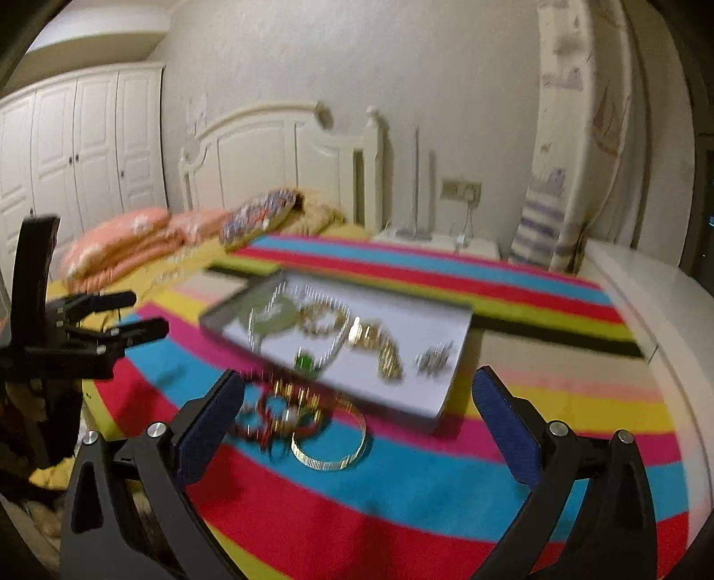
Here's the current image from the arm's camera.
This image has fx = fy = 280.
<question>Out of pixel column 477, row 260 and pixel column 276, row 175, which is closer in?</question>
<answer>pixel column 477, row 260</answer>
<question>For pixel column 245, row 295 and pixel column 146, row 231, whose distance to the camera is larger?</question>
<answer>pixel column 146, row 231</answer>
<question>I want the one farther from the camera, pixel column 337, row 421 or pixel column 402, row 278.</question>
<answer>pixel column 402, row 278</answer>
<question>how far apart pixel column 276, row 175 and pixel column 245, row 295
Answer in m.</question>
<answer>roughly 1.224 meters</answer>
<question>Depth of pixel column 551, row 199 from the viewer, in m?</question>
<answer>roughly 0.657 meters</answer>
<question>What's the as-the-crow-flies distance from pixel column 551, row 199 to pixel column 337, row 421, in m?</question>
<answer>roughly 0.853 meters</answer>
